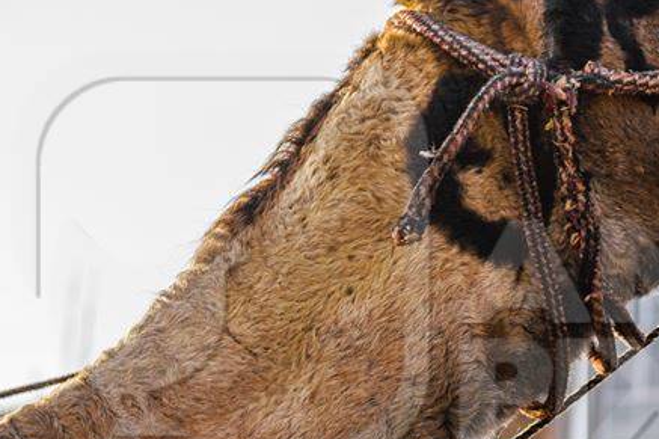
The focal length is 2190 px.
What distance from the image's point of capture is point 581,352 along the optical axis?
427 centimetres

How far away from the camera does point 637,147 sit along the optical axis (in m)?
4.28

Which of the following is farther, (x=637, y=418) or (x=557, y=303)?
(x=637, y=418)

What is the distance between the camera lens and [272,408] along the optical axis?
4.20 m

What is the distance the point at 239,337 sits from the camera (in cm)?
428

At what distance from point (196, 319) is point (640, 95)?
0.97m

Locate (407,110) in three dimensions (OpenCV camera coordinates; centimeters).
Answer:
(16, -22, 438)

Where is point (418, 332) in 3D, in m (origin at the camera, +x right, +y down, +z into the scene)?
(0.17, 0.22, 4.22)

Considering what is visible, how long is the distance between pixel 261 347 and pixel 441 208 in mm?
440

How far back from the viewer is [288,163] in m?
4.47

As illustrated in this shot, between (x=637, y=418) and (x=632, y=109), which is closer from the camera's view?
(x=632, y=109)

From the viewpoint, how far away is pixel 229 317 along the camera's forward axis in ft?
14.1

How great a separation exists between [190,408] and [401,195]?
58 cm

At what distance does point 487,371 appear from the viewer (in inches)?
166

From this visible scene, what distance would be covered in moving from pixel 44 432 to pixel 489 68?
1.12 metres

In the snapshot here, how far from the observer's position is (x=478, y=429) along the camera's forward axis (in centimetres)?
426

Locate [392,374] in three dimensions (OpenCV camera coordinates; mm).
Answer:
(121, 297, 4195)

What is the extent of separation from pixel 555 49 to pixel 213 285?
2.70 feet

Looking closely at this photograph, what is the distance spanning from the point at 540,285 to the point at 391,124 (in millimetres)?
456

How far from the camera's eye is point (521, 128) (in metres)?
4.25

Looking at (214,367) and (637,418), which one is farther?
(637,418)
